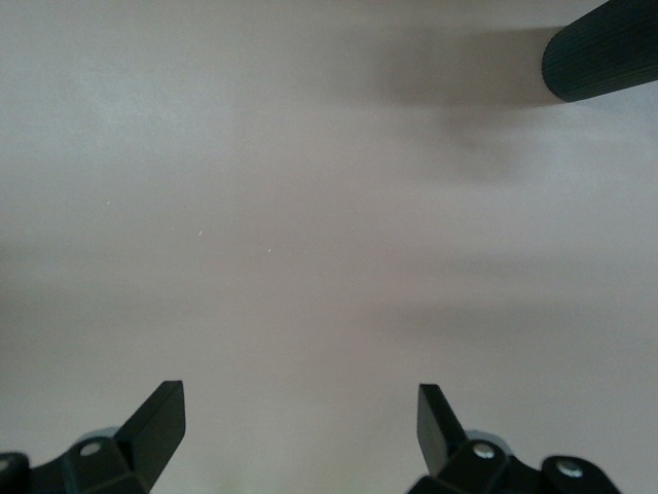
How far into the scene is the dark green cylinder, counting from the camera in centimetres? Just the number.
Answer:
38.2
